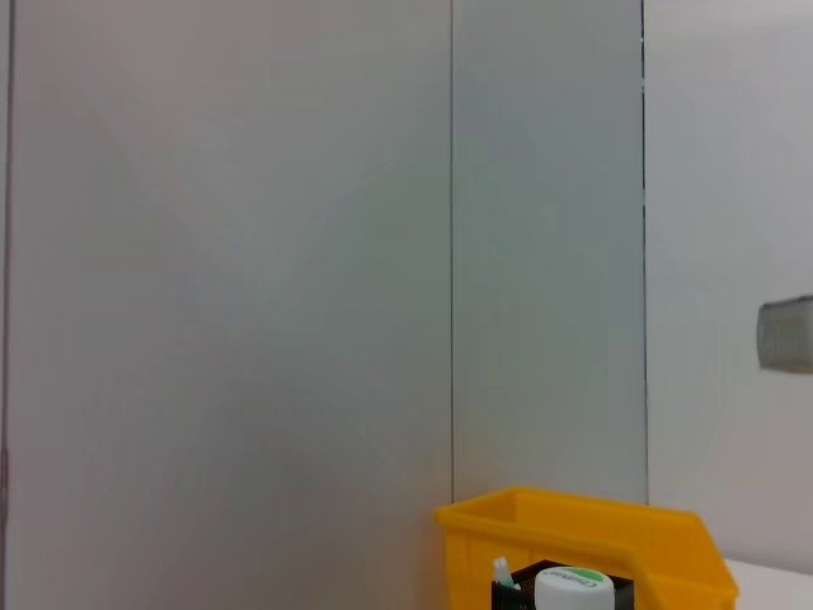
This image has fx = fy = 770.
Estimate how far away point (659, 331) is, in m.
1.047
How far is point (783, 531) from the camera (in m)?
0.945
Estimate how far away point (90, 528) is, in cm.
49.6
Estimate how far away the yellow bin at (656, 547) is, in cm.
65.6
